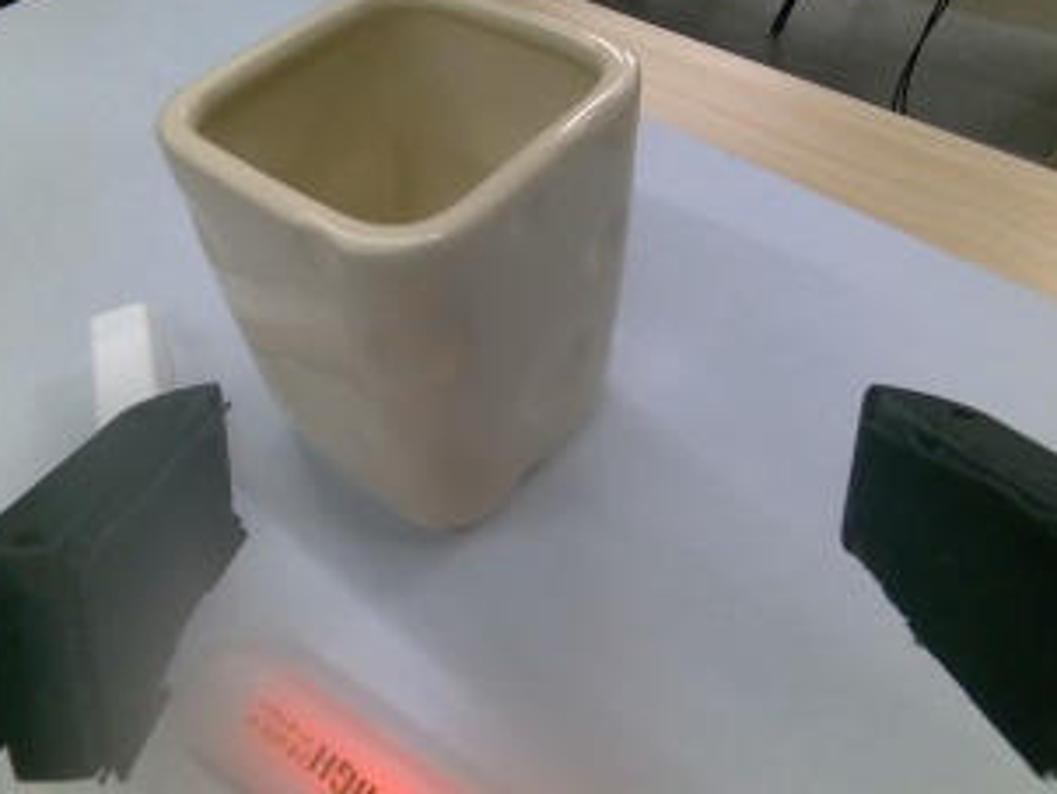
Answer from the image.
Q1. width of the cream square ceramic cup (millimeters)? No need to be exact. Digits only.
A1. 102

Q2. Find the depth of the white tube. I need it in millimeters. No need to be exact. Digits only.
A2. 232

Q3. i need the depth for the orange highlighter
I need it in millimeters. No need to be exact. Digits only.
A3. 165

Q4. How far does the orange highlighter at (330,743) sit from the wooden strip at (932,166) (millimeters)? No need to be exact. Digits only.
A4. 329

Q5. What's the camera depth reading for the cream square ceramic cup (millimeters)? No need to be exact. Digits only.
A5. 125

